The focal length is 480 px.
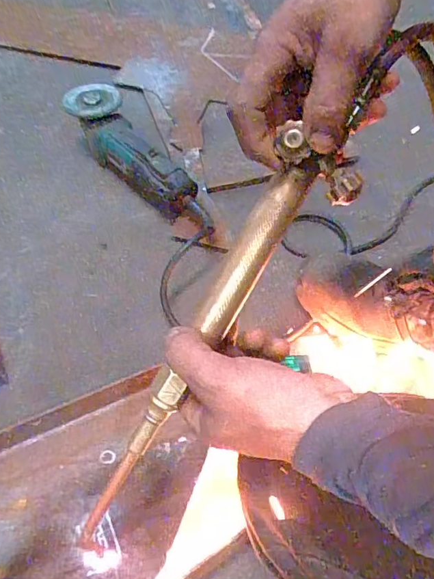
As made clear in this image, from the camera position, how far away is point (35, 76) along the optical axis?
974 mm

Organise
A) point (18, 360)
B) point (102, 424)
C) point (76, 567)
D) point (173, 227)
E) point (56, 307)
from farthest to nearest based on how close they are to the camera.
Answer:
point (173, 227) > point (56, 307) > point (18, 360) > point (102, 424) > point (76, 567)

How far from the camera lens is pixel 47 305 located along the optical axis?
660 mm

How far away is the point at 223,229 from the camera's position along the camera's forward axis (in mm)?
733

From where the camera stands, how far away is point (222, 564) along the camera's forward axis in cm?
46.2

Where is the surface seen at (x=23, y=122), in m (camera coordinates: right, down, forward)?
(-0.319, -0.276, 0.791)

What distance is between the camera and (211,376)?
0.928 ft

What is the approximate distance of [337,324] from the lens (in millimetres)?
614

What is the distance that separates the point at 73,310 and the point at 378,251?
44.2 centimetres

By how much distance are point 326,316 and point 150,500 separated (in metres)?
0.313

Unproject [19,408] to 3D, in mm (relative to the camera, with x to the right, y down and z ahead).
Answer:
(-225, 135, 549)

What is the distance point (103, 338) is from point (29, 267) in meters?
0.165

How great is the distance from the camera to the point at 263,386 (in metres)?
0.274

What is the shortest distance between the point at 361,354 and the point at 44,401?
1.272 ft

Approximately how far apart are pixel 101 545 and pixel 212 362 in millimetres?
230

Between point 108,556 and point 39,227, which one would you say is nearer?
point 108,556

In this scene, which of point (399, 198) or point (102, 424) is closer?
point (102, 424)

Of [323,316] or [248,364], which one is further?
[323,316]

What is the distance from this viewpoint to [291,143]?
291mm

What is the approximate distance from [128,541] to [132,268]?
0.389m

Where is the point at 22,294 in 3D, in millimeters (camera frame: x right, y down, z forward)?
(-267, 6, 659)

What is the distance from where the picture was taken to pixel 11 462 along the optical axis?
1.463ft

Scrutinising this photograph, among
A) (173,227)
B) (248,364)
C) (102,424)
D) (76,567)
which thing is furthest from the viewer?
(173,227)
